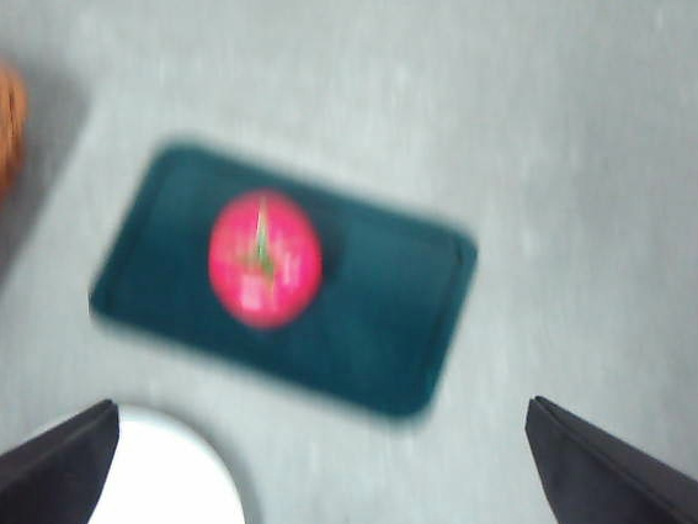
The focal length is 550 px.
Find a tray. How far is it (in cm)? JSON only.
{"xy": [411, 347], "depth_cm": 41.2}
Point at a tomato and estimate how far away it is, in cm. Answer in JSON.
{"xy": [265, 258], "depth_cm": 35.3}
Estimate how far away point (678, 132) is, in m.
0.45
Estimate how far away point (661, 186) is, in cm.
44.1
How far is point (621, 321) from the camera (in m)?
0.42
